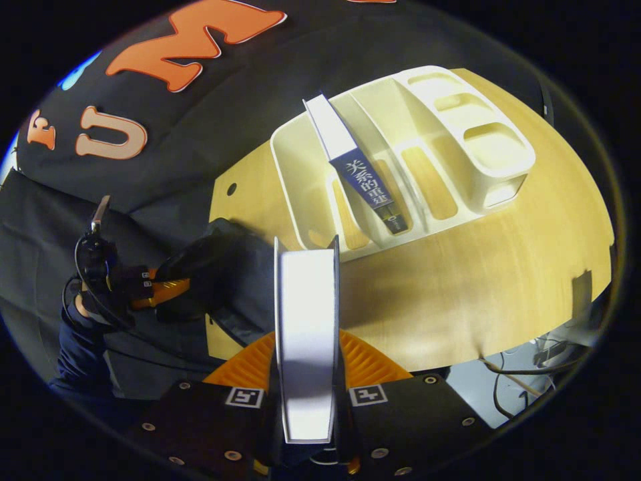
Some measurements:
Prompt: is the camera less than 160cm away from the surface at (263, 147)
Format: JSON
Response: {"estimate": true}

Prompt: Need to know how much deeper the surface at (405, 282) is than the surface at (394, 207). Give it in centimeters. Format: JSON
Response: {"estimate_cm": 8.1}

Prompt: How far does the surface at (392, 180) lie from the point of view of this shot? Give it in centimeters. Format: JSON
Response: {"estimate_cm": 37.5}

